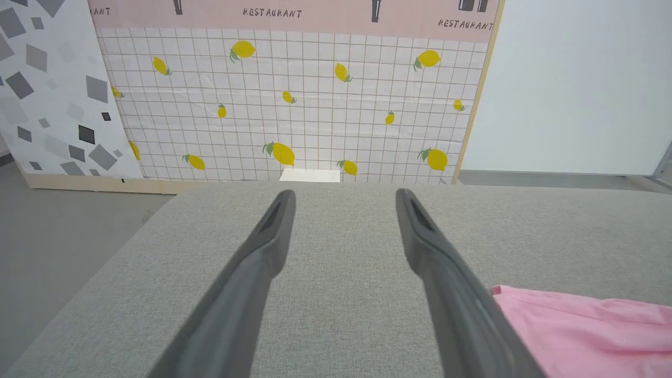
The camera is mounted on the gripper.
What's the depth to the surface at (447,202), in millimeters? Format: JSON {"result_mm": 408}
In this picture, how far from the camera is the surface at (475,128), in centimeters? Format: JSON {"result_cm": 103.5}
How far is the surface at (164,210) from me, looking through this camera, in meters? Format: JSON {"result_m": 0.408}
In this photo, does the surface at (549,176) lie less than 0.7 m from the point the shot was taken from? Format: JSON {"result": false}
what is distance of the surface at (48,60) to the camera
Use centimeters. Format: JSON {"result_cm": 76.1}
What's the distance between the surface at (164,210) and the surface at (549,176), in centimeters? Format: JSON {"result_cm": 141.6}
